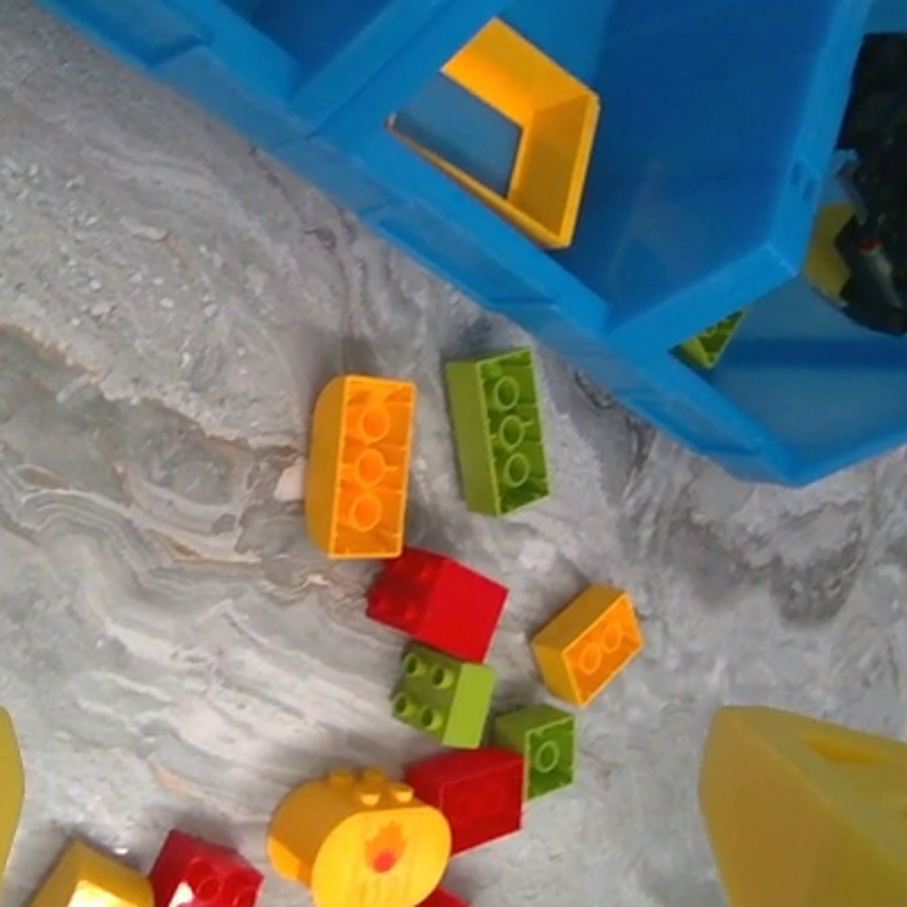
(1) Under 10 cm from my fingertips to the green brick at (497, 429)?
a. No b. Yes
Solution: a
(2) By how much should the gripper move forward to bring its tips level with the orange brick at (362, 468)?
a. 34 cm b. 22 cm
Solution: b
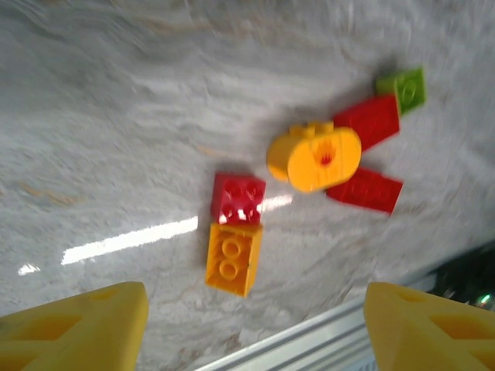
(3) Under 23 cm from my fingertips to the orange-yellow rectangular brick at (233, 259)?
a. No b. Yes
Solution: b
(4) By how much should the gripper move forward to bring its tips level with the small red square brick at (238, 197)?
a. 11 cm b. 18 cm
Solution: a
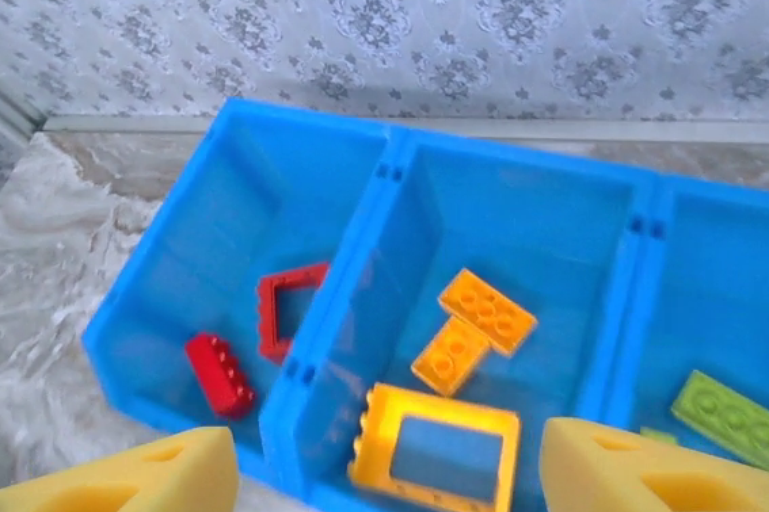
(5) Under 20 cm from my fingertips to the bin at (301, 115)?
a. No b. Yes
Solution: a
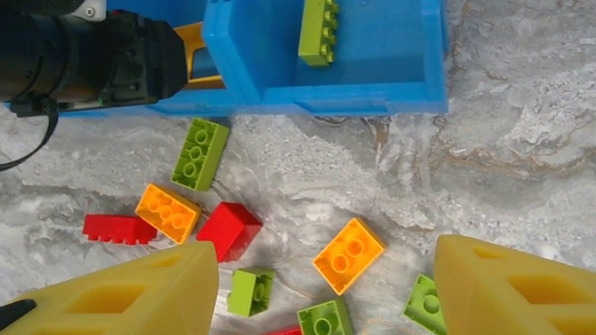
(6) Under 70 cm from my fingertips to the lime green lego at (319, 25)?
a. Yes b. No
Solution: a
